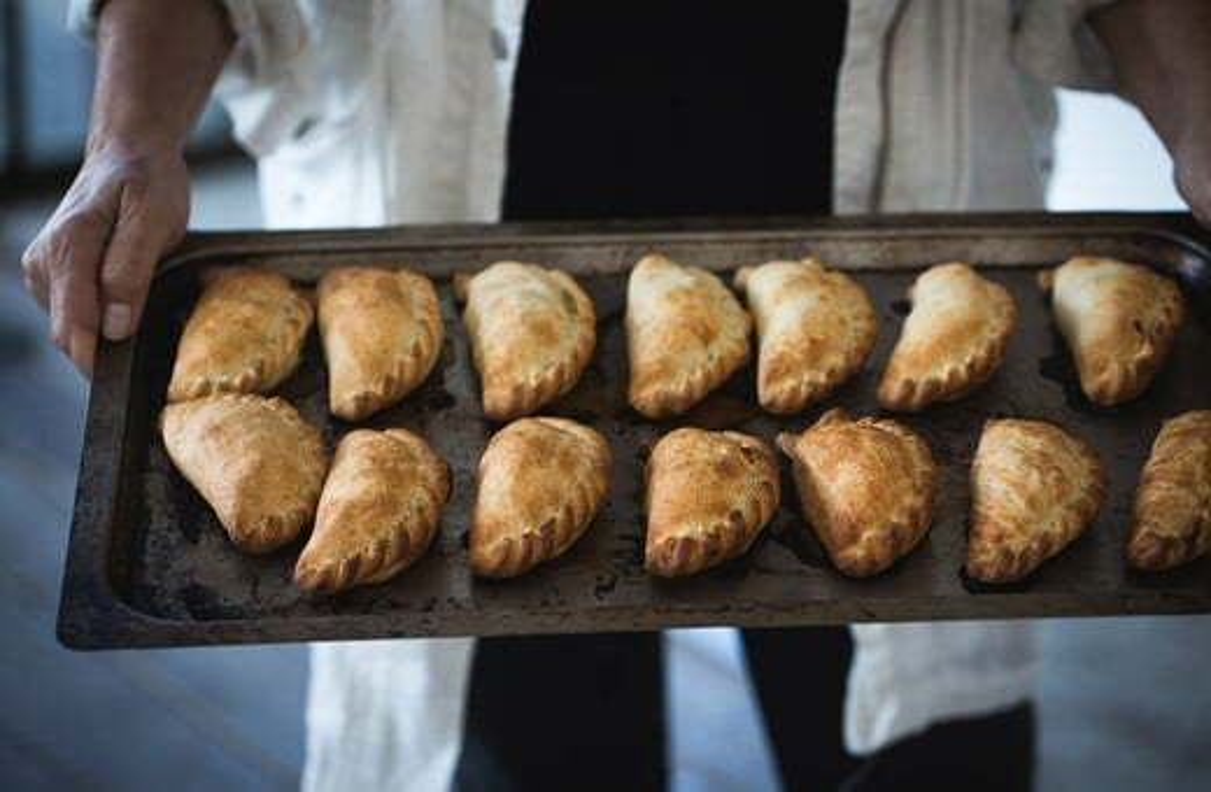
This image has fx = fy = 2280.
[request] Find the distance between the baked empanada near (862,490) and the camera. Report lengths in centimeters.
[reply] approx. 119.8cm
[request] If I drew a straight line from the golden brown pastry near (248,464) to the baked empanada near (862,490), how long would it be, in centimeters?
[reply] approx. 32.3cm
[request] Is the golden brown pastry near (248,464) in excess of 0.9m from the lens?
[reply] yes
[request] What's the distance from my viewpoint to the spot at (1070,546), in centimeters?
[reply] approx. 120.6cm
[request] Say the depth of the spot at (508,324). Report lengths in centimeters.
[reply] approx. 129.8cm
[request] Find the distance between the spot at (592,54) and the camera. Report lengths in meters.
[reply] approx. 1.444m
